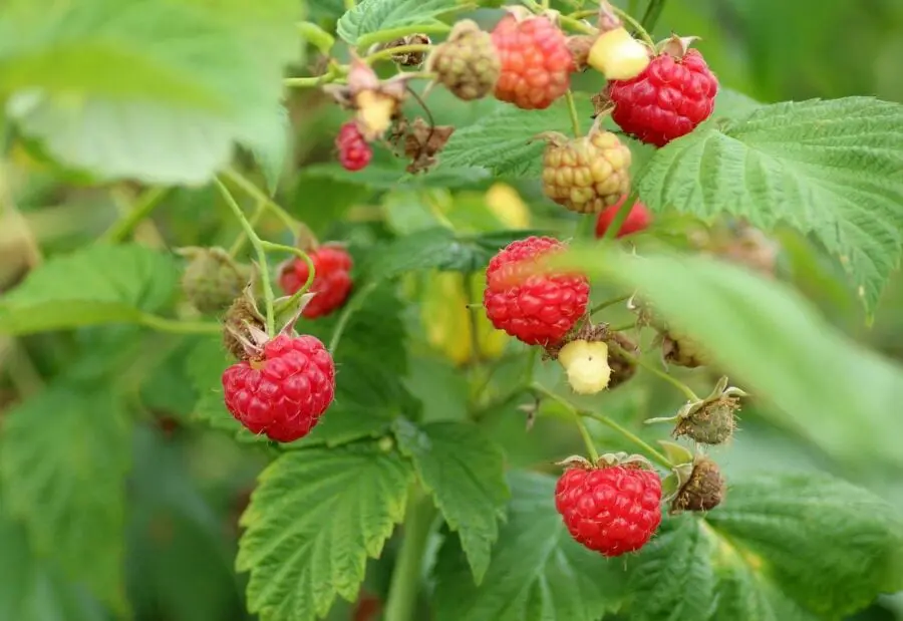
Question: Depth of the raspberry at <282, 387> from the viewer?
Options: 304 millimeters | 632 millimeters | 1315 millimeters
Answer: 304 millimeters

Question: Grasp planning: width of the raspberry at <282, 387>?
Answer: 19 millimeters

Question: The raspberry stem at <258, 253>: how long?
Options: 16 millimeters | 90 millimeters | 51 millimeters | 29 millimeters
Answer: 29 millimeters

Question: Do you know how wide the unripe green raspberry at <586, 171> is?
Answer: 14 millimeters

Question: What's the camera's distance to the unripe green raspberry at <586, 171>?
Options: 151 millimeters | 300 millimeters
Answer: 300 millimeters

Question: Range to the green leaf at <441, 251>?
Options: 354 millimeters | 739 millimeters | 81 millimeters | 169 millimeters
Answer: 354 millimeters

